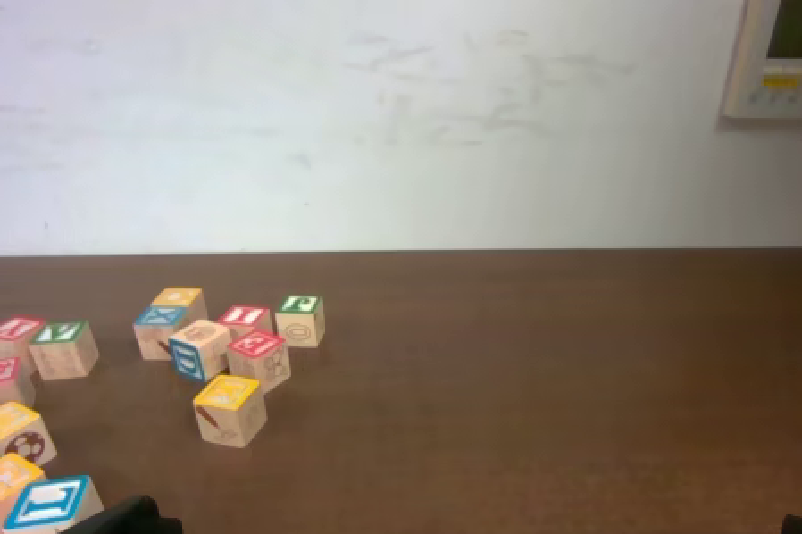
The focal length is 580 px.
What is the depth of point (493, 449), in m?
0.361
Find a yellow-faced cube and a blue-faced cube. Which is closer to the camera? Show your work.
Yellow-faced cube: pixel (229, 402), depth ~ 34.9 cm
Blue-faced cube: pixel (58, 500), depth ~ 28.0 cm
Comparison: 28.0 < 34.9
Closer to the camera: blue-faced cube
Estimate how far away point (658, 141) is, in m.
0.591
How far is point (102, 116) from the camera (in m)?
0.541
